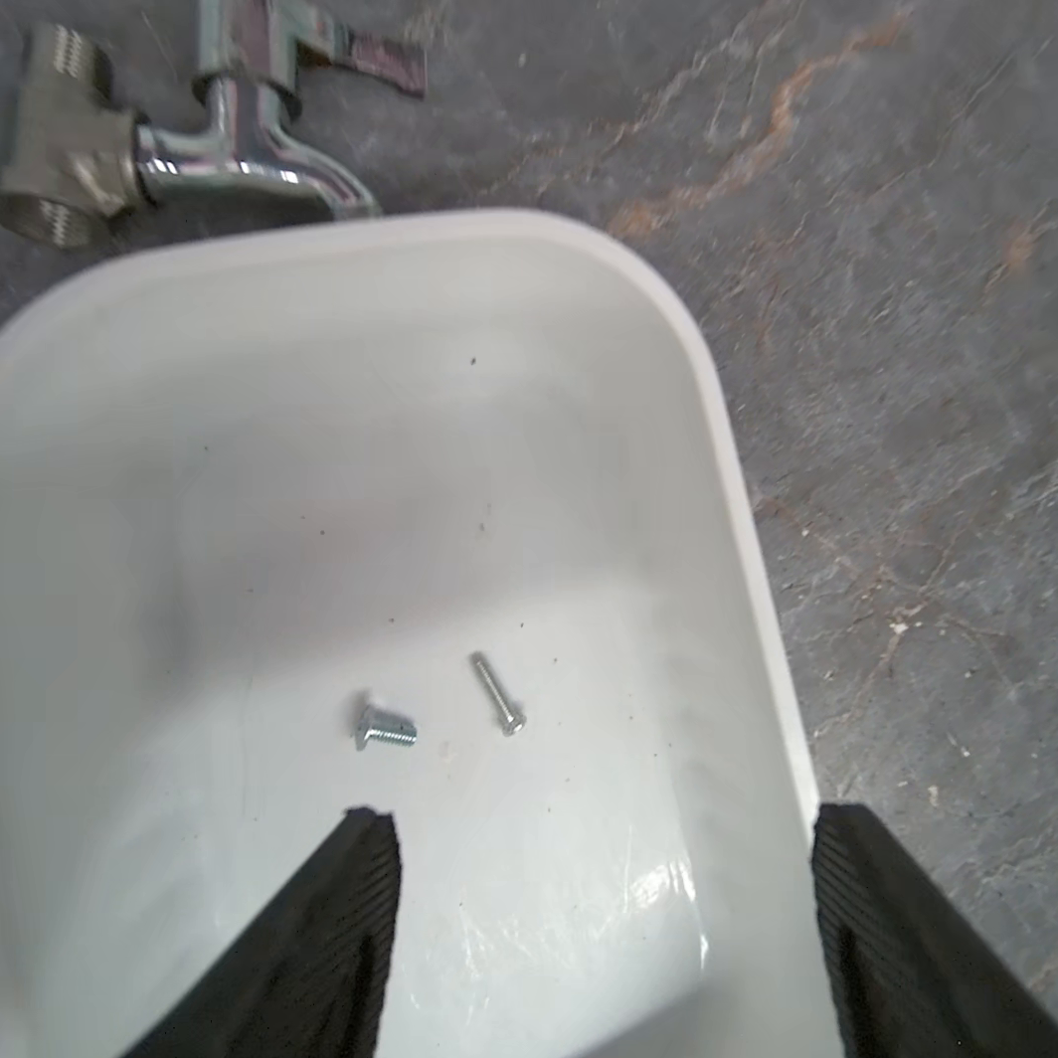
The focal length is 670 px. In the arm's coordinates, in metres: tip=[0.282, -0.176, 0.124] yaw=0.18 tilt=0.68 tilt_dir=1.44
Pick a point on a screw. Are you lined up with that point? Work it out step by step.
Screw: at (483, 671)
Going straight down, the gripper lands at: (511, 719)
Offset right in the image ≈ -0.009 m
Offset up in the image ≈ 0.013 m
Image right, in the arm's axes = (cos(yaw), sin(yaw)) = (cos(0.18), sin(0.18)) = (0.984, 0.179)
Image up, in the arm's axes = (-sin(yaw), cos(yaw)) = (-0.179, 0.984)
Move = offset right × image right + offset up × image up = -0.009 × (0.984, 0.179) + 0.013 × (-0.179, 0.984) = (-0.011, 0.011) m
Goal = tip + move = (0.282, -0.176) + (-0.011, 0.011) = (0.271, -0.165) m
Length of the move = √((-0.011)² + 0.011²) = 0.016 m
Lined up (within 0.02 m)? 0.016 < 0.02, so yes
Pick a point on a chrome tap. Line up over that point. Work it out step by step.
Chrome tap: at (92, 165)
Going straight down, the gripper lands at: (511, 719)
Offset right in the image ≈ -0.116 m
Offset up in the image ≈ 0.140 m
Image right, in the arm's axes = (cos(yaw), sin(yaw)) = (cos(0.18), sin(0.18)) = (0.984, 0.179)
Image up, in the arm's axes = (-sin(yaw), cos(yaw)) = (-0.179, 0.984)
Move = offset right × image right + offset up × image up = -0.116 × (0.984, 0.179) + 0.140 × (-0.179, 0.984) = (-0.139, 0.117) m
Goal = tip + move = (0.282, -0.176) + (-0.139, 0.117) = (0.143, -0.059) m
Length of the move = √((-0.139)² + 0.117²) = 0.182 m
Lined up before the move (within 0.02 m)? 0.182 ≥ 0.02, so no
